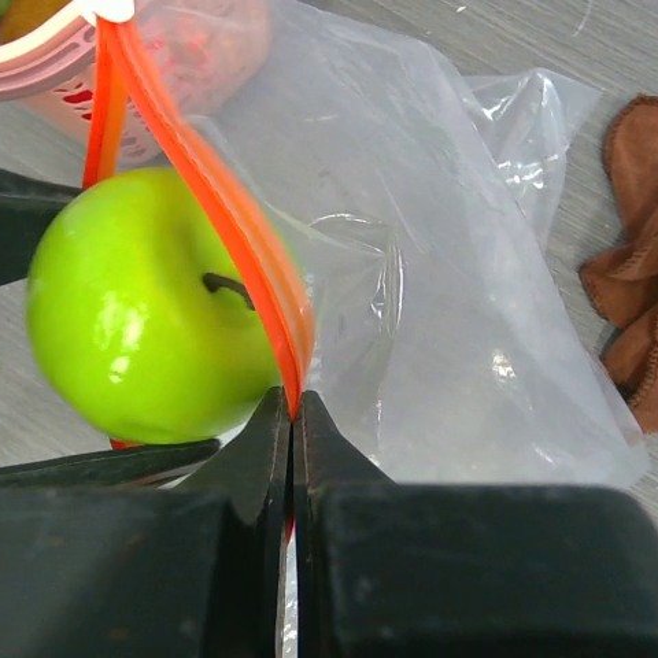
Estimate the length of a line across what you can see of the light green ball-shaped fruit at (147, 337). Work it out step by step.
Real size ≈ 7.0 cm
Edges: (77, 197), (198, 439)
Size in pixels = √((198 − 77)² + (439 − 197)²) = 271 px
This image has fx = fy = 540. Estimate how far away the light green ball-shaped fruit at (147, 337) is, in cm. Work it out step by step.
Depth = focal length × real size / size in pixels = 540 × 7.0 / 271 = 13.9 cm
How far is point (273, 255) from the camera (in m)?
0.126
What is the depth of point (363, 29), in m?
0.376
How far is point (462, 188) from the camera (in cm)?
35.8
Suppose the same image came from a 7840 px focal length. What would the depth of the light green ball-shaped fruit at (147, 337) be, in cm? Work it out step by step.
Depth = focal length × real size / size in pixels = 7840 × 7.0 / 271 = 202.5 cm
